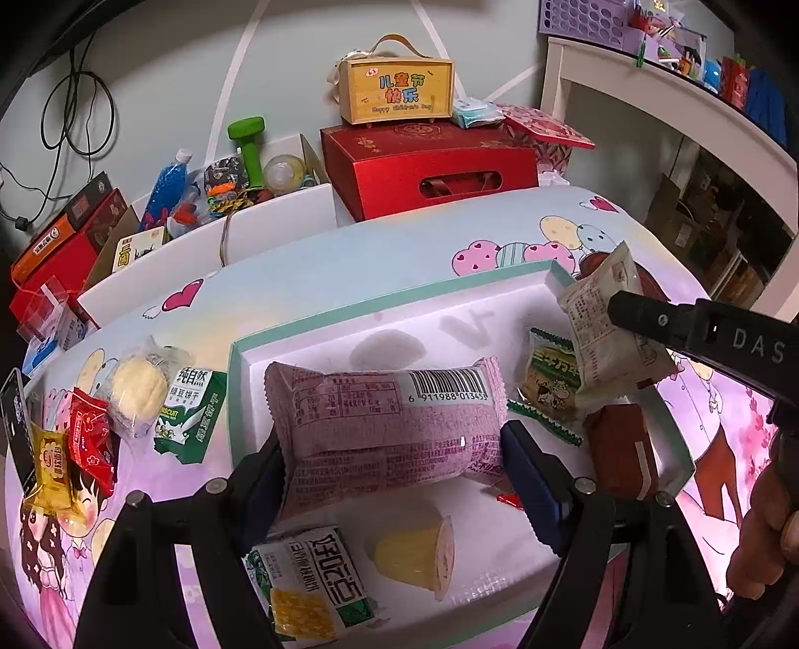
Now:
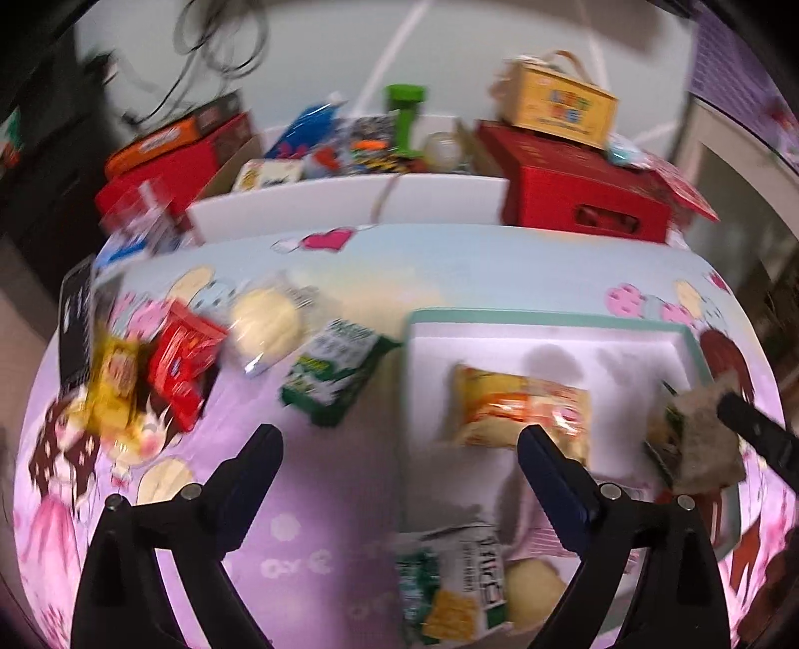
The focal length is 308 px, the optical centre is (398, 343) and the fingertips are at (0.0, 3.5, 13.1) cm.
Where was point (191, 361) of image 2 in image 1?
[91, 435]
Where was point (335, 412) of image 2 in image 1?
[194, 448]
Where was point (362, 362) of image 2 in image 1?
[201, 401]
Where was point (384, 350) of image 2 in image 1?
[224, 384]
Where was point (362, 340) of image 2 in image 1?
[200, 380]
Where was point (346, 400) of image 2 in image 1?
[200, 436]
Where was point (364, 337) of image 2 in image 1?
[202, 378]
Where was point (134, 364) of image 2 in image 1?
[62, 450]
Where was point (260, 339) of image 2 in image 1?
[134, 402]
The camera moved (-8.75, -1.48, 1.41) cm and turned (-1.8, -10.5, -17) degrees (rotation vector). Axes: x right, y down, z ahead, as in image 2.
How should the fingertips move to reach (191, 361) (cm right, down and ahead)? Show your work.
In image 1: (91, 435)
Lens distortion: too large to triangulate
Estimated depth ≈ 17.4 cm
Right of the camera ≈ -14.0 cm
Down from the camera ≈ 1.2 cm
From the fingertips = (right, down, depth) − fingertips = (-14.0, 1.2, 17.4) − (0.0, 3.5, 13.1) = (-14.0, -2.3, 4.3) cm
Between the fingers? no
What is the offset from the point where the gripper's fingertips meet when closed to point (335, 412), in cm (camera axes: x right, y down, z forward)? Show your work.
In image 1: (194, 448)
Lens distortion: too large to triangulate
Estimated depth ≈ 19.0 cm
Right of the camera ≈ -4.0 cm
Down from the camera ≈ 4.4 cm
From the fingertips = (right, down, depth) − fingertips = (-4.0, 4.4, 19.0) − (0.0, 3.5, 13.1) = (-4.0, 0.9, 5.9) cm
Between the fingers? no
